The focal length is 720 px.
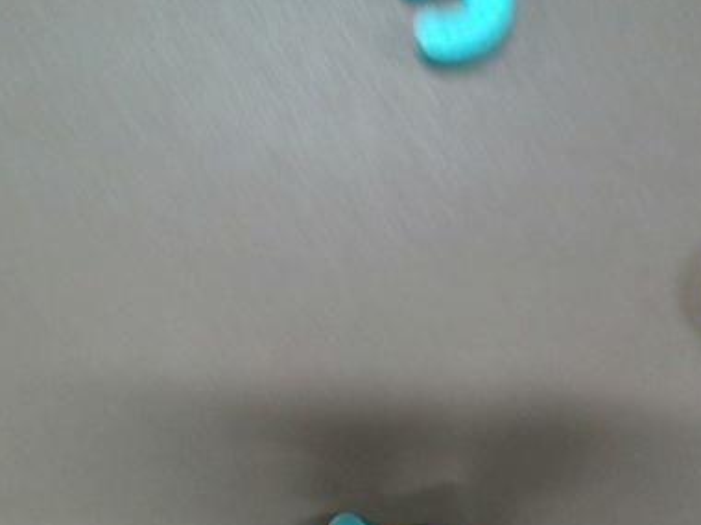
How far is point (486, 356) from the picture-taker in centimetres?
14.9

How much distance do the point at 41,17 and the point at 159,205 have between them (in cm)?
4.4

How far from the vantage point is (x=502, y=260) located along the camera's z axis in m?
0.149

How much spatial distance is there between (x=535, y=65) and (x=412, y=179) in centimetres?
3.5

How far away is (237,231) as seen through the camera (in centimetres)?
15.4

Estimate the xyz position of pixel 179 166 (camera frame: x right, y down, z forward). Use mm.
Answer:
(-35, -19, 155)

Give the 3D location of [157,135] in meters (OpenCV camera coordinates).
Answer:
(-0.039, -0.026, 0.155)

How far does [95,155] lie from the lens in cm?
15.6

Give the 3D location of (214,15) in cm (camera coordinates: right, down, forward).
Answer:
(-2.7, -5.0, 15.4)

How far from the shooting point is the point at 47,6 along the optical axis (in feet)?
0.515

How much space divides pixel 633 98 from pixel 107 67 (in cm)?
10.9

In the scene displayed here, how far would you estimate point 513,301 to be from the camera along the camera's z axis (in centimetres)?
14.9

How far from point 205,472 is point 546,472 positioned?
2.90 inches

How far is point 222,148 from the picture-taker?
154 millimetres

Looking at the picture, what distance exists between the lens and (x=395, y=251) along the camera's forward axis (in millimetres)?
151

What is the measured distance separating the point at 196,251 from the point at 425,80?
0.059 metres

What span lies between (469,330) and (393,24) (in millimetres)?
65

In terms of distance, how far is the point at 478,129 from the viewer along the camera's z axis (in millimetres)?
150
